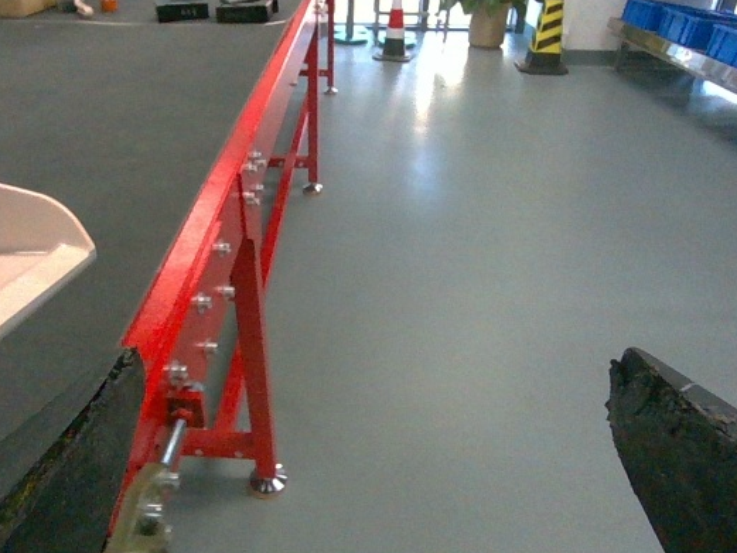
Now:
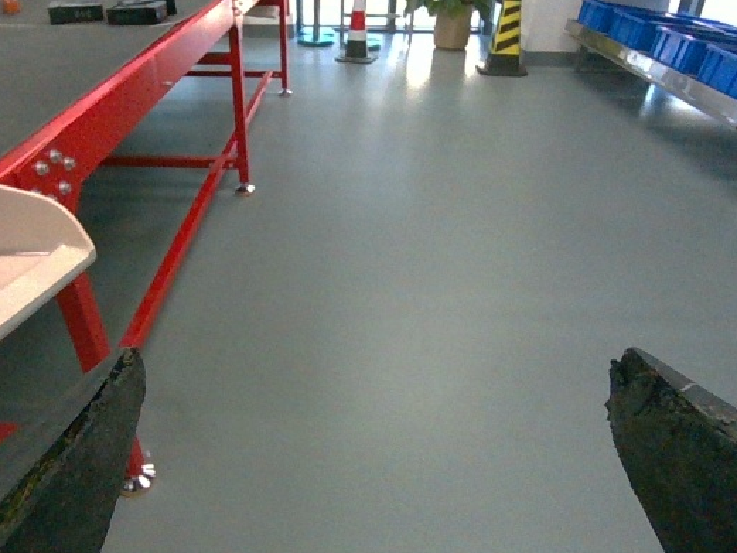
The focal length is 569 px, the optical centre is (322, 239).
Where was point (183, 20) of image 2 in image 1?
[291, 18]
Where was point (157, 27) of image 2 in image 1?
[271, 26]
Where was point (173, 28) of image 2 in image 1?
[289, 27]
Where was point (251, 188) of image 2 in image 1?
[319, 187]
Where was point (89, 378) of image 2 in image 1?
on the gripper
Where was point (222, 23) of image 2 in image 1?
[313, 21]
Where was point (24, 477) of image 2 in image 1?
on the gripper
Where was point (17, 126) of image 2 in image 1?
[195, 125]
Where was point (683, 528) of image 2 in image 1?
on the gripper
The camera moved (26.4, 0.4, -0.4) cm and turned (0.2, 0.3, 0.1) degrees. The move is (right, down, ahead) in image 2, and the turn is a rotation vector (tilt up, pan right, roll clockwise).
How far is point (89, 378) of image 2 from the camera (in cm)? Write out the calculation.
In image 1: it moves with the camera, so can't triangulate
Estimated depth ≈ 8.8 cm
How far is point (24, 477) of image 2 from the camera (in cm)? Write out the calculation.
In image 1: it moves with the camera, so can't triangulate
Estimated depth ≈ 6.8 cm
